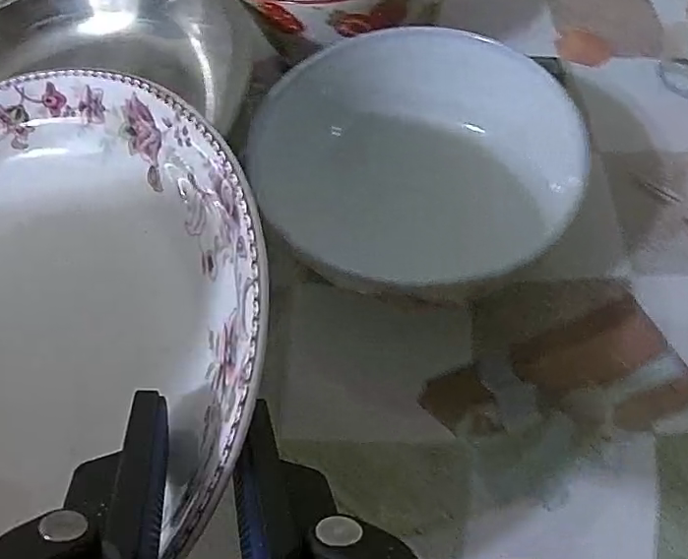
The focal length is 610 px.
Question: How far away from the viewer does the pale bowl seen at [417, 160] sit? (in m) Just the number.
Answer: 0.236

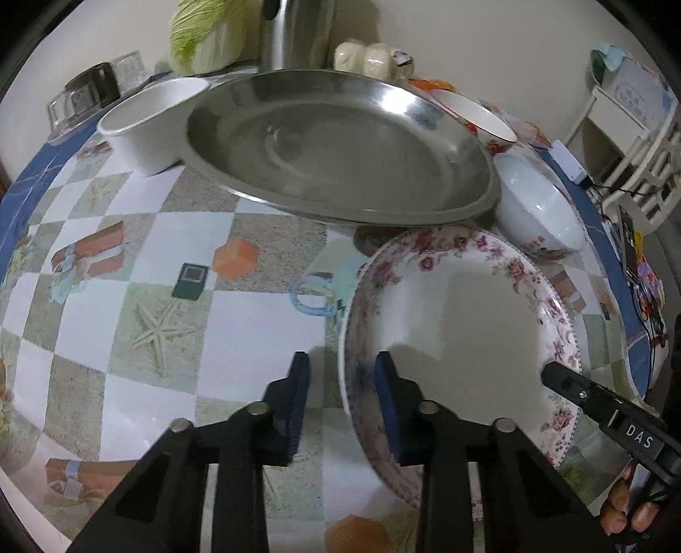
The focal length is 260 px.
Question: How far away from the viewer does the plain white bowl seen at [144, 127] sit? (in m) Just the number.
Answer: 0.127

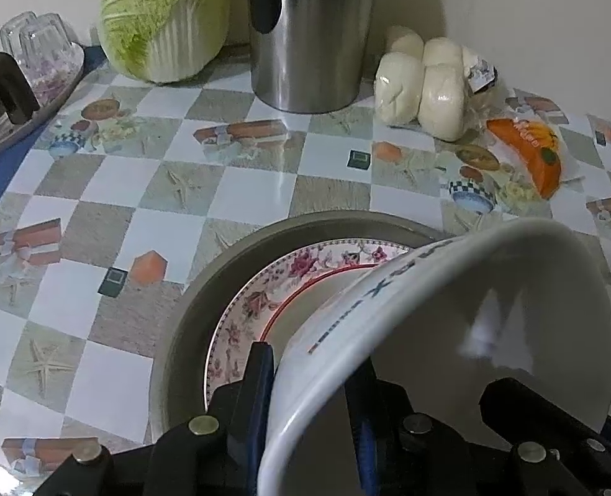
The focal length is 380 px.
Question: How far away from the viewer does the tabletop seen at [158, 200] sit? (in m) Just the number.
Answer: 0.318

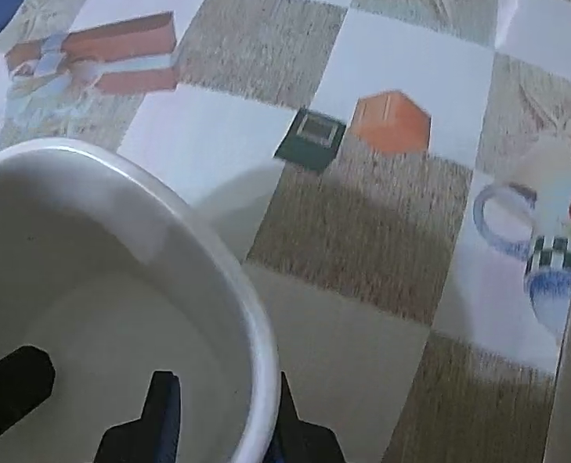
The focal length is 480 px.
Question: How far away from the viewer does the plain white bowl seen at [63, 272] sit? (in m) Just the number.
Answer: 0.148

